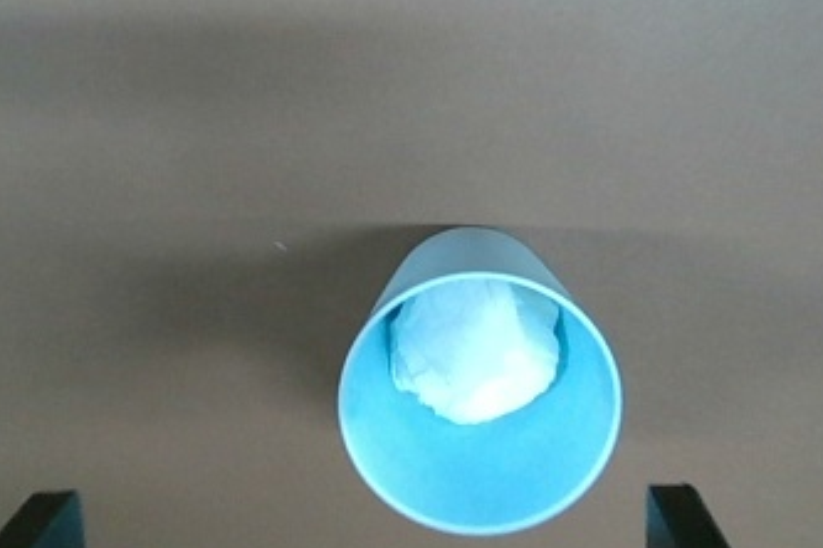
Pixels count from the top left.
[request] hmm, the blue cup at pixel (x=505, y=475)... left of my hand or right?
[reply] right
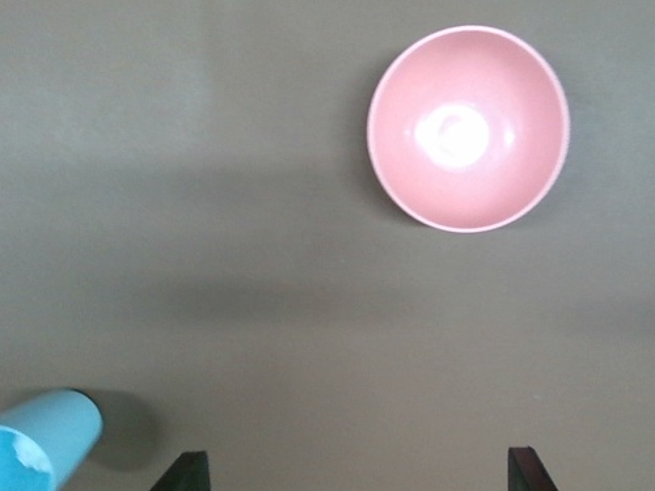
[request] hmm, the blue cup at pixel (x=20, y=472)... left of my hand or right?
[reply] left
